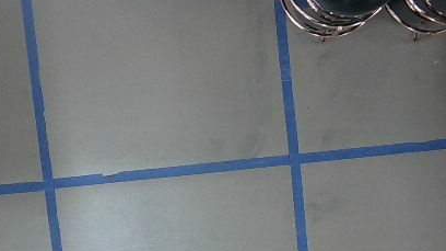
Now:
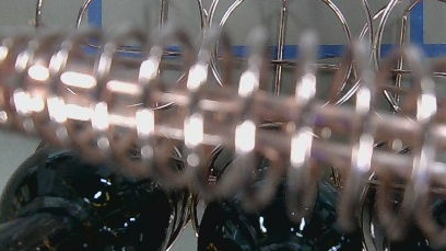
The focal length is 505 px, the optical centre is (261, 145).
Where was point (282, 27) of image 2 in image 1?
out of view
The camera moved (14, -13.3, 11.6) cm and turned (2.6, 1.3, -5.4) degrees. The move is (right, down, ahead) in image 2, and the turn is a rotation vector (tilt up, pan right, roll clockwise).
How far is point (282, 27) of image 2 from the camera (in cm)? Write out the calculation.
In image 1: out of view, so can't triangulate
Depth by eye ≈ 36.7 cm
